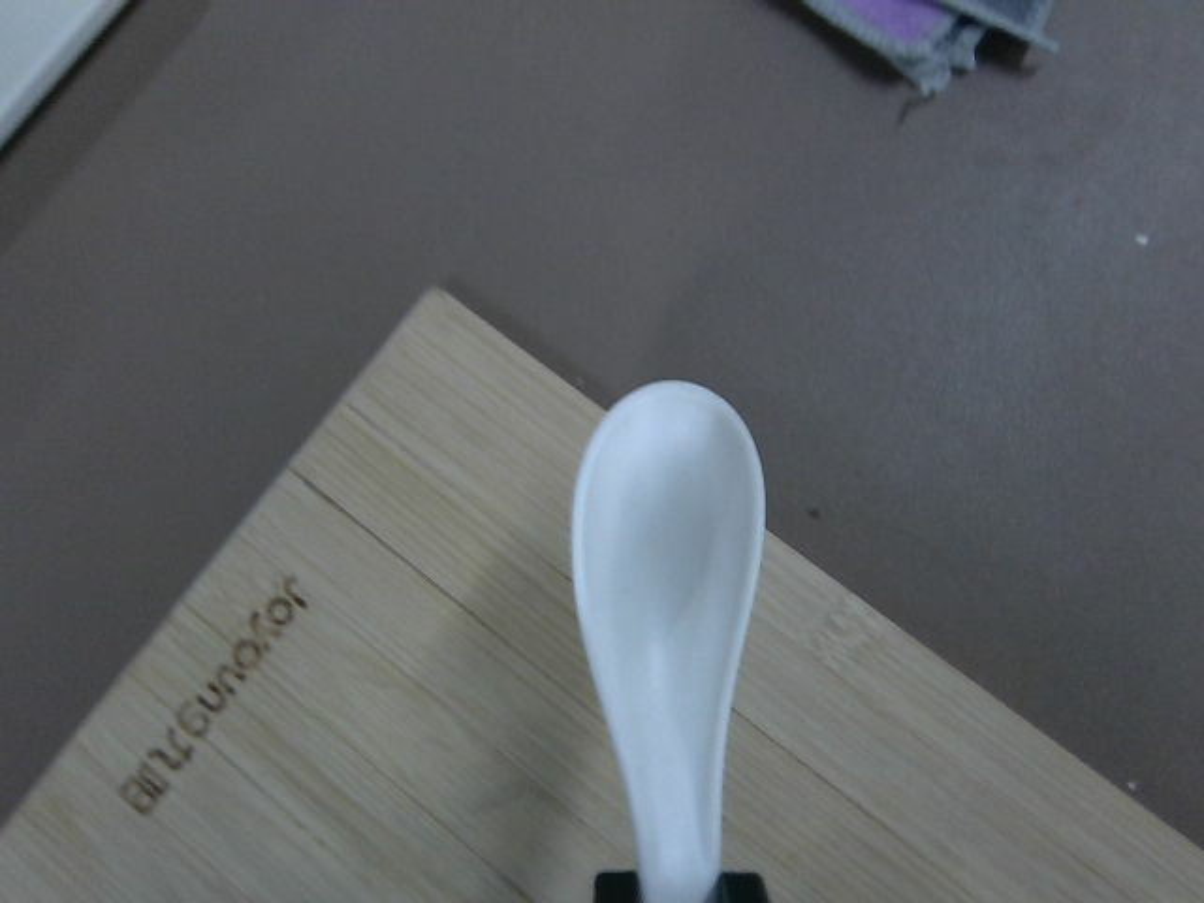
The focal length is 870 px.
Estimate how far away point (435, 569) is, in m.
0.237
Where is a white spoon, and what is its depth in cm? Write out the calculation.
Position in the image: (670, 488)
Opposite edges: (586, 642), (742, 642)
Apparent size = 742 − 586 = 156 px
Real size ≈ 2.9 cm
Distance = focal length × real size / apparent size = 870 × 2.9 / 156 = 16.2 cm
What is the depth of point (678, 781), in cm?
14.9
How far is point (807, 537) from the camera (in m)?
0.248
